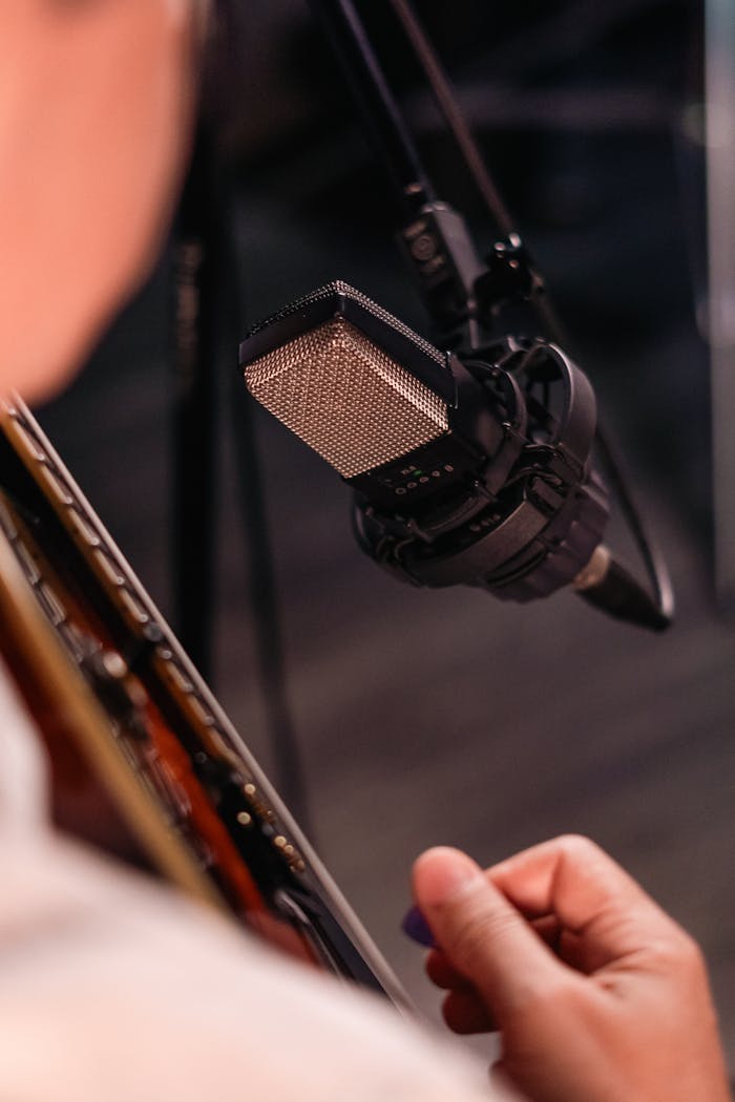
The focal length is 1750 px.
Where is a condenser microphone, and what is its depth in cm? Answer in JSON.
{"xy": [448, 450], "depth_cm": 65.3}
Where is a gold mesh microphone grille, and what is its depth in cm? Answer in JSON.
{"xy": [347, 397], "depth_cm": 62.7}
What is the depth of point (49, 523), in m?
0.647
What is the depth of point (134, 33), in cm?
54.1
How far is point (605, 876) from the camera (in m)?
0.776
